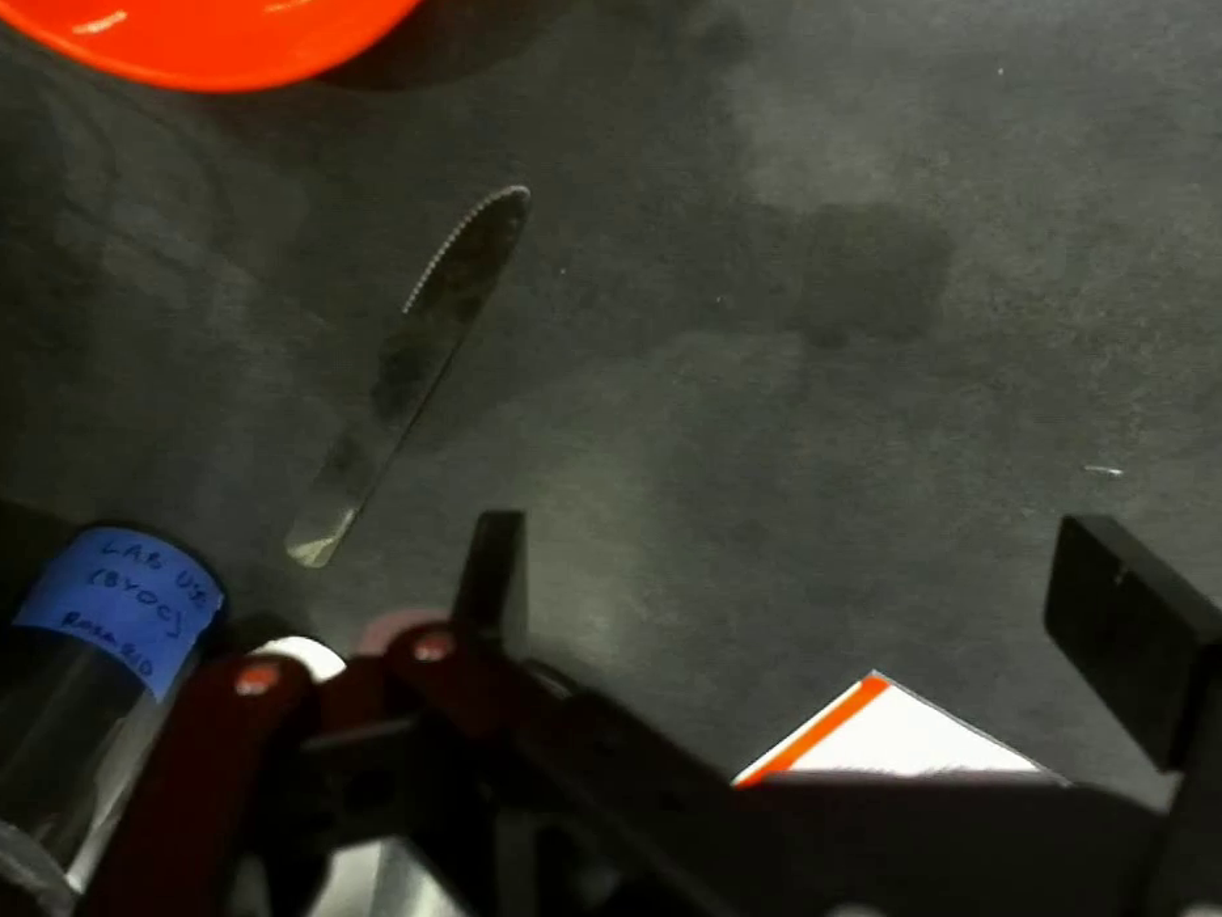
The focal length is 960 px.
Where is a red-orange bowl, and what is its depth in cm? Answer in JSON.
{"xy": [207, 33], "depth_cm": 19.6}
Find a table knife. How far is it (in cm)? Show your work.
Location: (406, 380)
Edge pixels: (377, 355), (434, 388)
Span in the image = sqrt((434 - 377)^2 + (388 - 355)^2) = 66 px
Physical span: about 1.9 cm
Depth = focal length * physical span / span in the image = 960 * 1.9 / 66 = 27.6 cm
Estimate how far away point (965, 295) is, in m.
0.24
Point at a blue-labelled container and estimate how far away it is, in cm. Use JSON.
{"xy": [125, 604], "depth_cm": 30.8}
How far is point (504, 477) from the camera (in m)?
0.30
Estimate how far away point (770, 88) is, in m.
0.22
